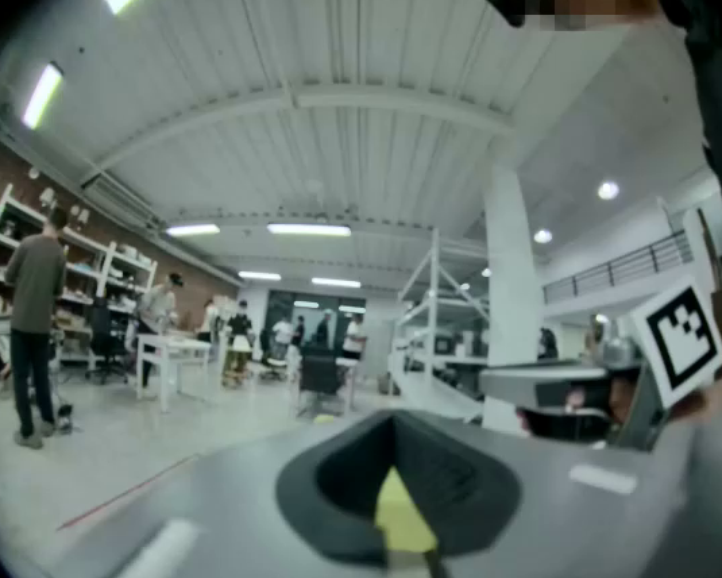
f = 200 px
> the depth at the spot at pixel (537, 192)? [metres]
I'd say 1.723 m.
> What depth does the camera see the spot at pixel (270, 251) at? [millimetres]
Approximately 4681 mm.
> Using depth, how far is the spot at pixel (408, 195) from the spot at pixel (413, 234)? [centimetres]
Roughly 71.2 cm.
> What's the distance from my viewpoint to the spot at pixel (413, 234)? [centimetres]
Roughly 296.0 cm.
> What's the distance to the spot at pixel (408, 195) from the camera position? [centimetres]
236.9 cm.
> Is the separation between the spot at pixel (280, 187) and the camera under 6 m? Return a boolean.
true
